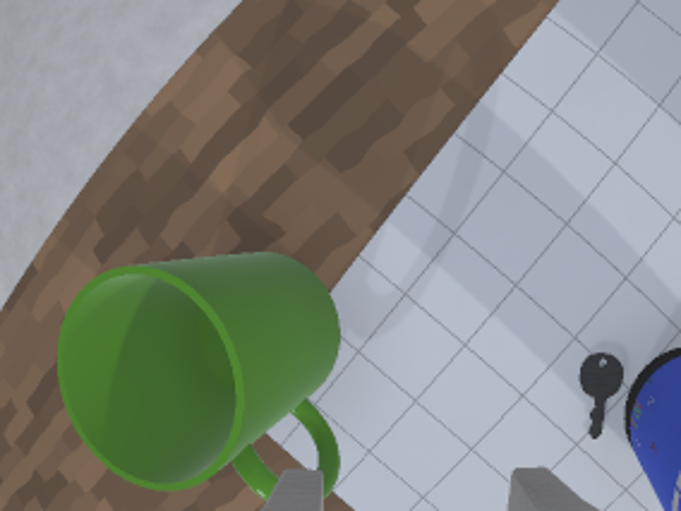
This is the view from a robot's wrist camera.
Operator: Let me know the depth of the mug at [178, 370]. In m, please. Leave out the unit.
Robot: 0.267
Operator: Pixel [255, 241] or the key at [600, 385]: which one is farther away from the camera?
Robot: pixel [255, 241]
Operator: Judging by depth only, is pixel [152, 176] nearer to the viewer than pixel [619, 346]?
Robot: no
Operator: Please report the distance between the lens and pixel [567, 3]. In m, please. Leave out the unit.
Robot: 0.239
